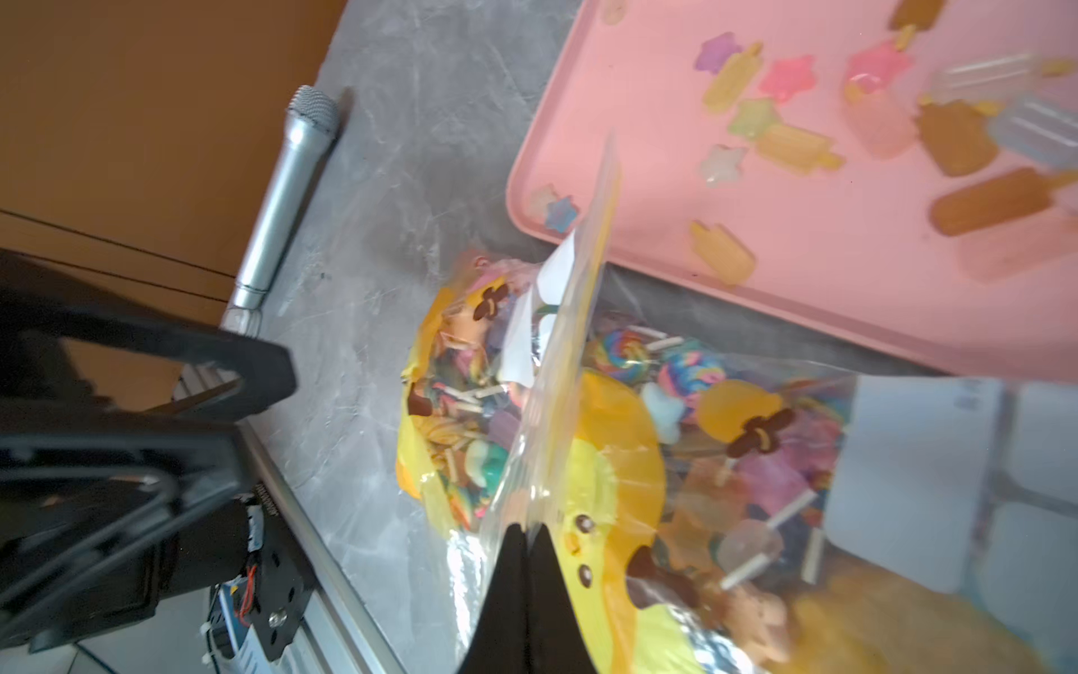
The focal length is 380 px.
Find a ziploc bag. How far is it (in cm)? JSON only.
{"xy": [795, 515], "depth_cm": 12.3}
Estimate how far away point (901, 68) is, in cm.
15.8
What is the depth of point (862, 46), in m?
0.167
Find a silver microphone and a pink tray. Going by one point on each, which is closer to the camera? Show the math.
Silver microphone: pixel (312, 118), depth ≈ 38.6 cm
Pink tray: pixel (859, 272), depth ≈ 15.3 cm
Comparison: 15.3 < 38.6
Closer to the camera: pink tray
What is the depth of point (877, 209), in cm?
15.4
